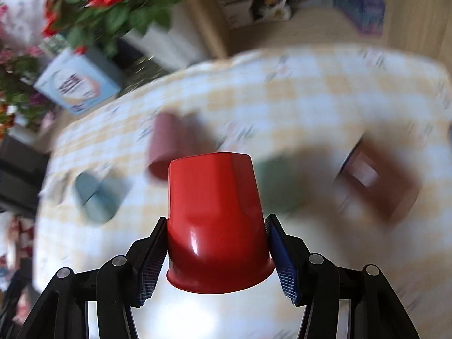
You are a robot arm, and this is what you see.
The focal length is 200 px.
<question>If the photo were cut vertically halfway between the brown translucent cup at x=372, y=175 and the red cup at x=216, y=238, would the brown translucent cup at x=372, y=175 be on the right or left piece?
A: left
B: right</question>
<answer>B</answer>
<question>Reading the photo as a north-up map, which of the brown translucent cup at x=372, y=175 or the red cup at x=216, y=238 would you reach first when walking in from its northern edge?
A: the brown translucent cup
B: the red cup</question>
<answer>A</answer>
